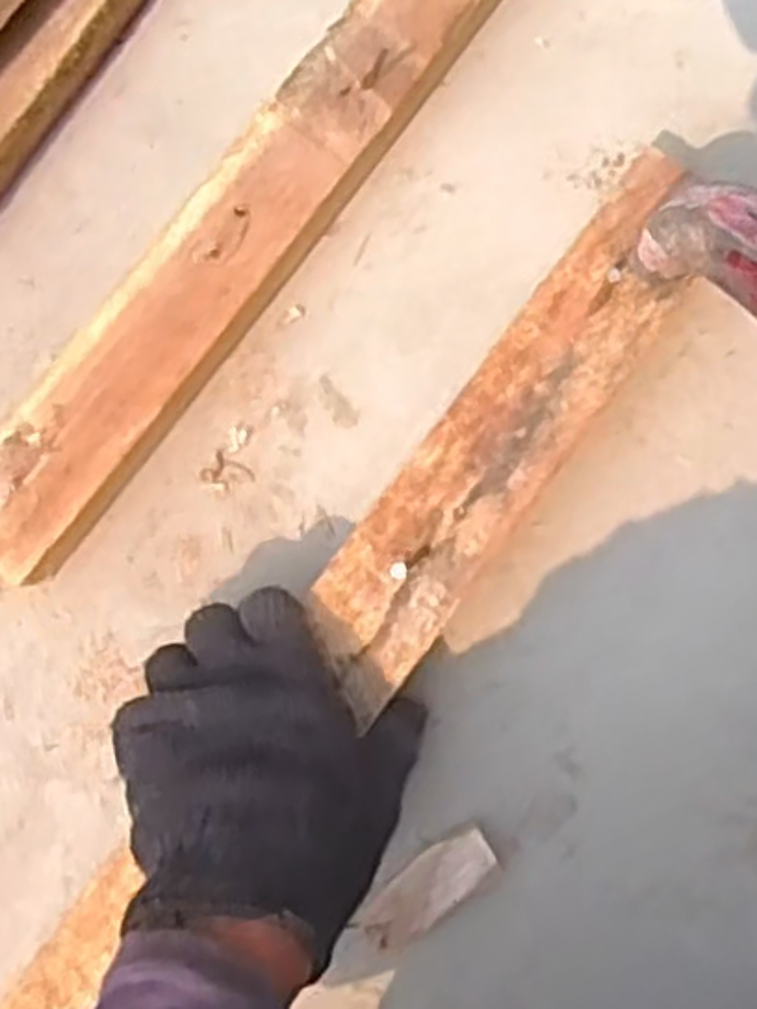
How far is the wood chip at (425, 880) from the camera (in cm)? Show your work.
Opposite edges: (365, 937), (486, 837)
True size ≈ 6.6 cm
Size in pixels = sqrt((486 - 365)^2 + (937 - 837)^2) = 157 px
Focal length ≈ 1110 px
Distance = focal length * true size / size in pixels = 1110 * 6.6 / 157 = 46.7 cm
